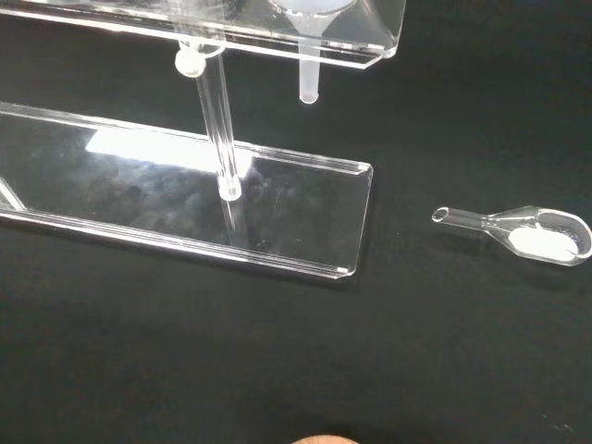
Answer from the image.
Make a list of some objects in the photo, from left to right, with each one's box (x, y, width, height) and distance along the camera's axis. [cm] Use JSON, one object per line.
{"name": "clear acrylic stand", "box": [0, 0, 404, 278], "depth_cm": 41.3}
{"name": "clear glass scoop", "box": [432, 206, 160, 60], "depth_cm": 38.8}
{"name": "white powder", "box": [509, 228, 69, 34], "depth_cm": 38.8}

